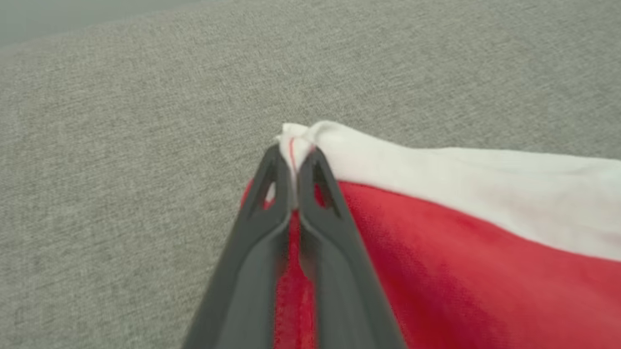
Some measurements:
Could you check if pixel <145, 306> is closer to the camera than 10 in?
yes
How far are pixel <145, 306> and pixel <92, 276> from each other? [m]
0.02 m
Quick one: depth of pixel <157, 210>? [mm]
136 mm
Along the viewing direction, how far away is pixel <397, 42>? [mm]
197 mm
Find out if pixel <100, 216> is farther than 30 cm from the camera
no
